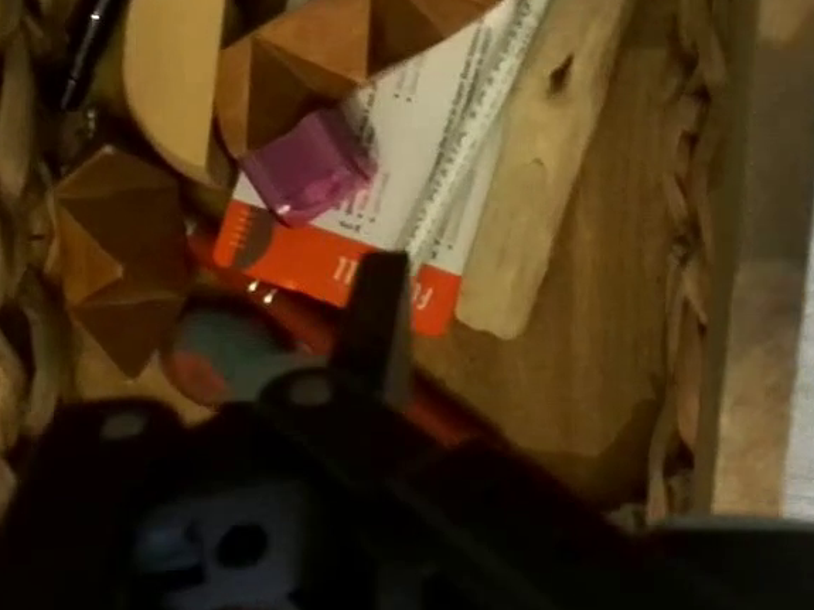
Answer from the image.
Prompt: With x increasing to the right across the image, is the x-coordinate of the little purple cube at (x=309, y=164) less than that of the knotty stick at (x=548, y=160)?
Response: Yes.

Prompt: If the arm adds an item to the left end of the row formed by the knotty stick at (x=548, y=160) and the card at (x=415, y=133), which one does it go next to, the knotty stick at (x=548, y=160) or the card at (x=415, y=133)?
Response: The card.

